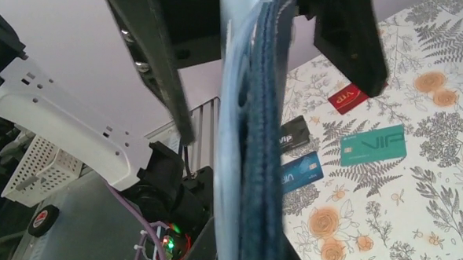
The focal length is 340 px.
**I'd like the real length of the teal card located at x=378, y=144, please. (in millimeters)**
approx. 83 millimeters

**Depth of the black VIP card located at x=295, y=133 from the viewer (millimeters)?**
approx. 560 millimeters

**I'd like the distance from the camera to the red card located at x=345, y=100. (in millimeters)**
approx. 545 millimeters

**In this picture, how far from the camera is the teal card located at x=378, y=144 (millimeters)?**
approx. 454 millimeters

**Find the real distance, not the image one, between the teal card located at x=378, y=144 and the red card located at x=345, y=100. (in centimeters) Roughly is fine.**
approx. 11 centimeters

